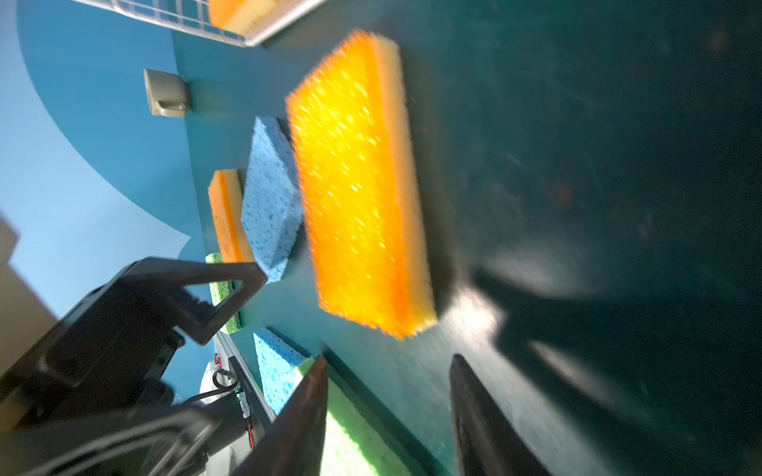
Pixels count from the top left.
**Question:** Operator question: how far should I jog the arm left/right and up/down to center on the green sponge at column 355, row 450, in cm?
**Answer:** left by 1.4, then down by 8.9

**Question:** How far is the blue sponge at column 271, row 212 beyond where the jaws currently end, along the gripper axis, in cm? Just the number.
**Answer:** 13.1

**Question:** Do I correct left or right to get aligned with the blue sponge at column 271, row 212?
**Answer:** left

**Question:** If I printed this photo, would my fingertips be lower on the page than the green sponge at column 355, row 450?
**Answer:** no

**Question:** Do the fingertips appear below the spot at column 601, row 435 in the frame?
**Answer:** no

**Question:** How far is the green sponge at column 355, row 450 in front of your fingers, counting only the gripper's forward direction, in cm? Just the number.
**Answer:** 1.7

